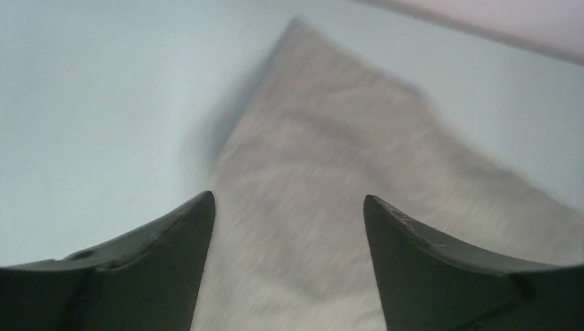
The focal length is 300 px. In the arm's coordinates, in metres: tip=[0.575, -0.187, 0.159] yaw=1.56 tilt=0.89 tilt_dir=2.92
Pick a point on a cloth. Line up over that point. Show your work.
Cloth: at (339, 138)
Where the gripper would land: (255, 183)
Gap right in the image ~ 0.086 m
Gap up in the image ~ 0.045 m
Image right, in the arm's axes = (cos(yaw), sin(yaw)) = (cos(1.56), sin(1.56)) = (0.011, 1.000)
Image up, in the arm's axes = (-sin(yaw), cos(yaw)) = (-1.000, 0.011)
Move = gap right * image right + gap up * image up = 0.086 * (0.011, 1.000) + 0.045 * (-1.000, 0.011) = (-0.044, 0.086) m
Target = tip + move = (0.575, -0.187) + (-0.044, 0.086) = (0.531, -0.101) m
Distance to move = sqrt((-0.044)**2 + 0.086**2) = 0.097 m
Lined up to begin with (within 0.02 m)? 0.097 >= 0.02, so no
